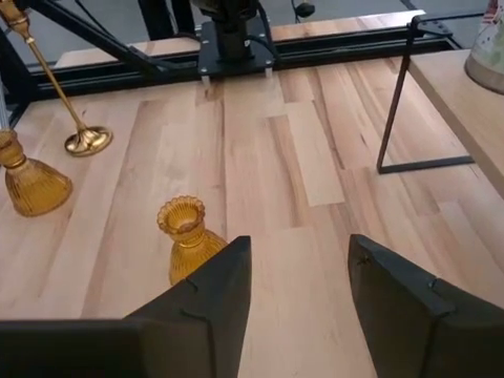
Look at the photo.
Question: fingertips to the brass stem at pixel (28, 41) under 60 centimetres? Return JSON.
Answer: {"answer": true}

